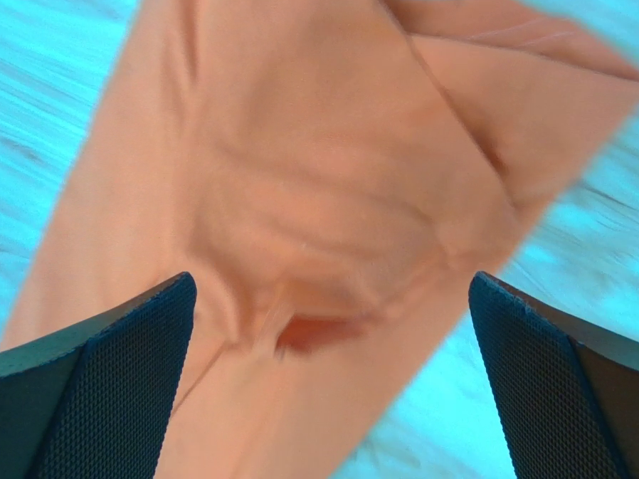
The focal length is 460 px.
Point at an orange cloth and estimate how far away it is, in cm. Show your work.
Location: (346, 132)
Opposite edges: (123, 48), (455, 322)
Size in the image = √((455 - 123)² + (322 - 48)²) = 430 px
Real size ≈ 22.5 cm
Depth = focal length · real size / size in the image = 460 · 22.5 / 430 = 24.1 cm
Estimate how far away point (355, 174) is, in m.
0.235
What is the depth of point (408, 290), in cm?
24.4
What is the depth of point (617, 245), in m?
0.224
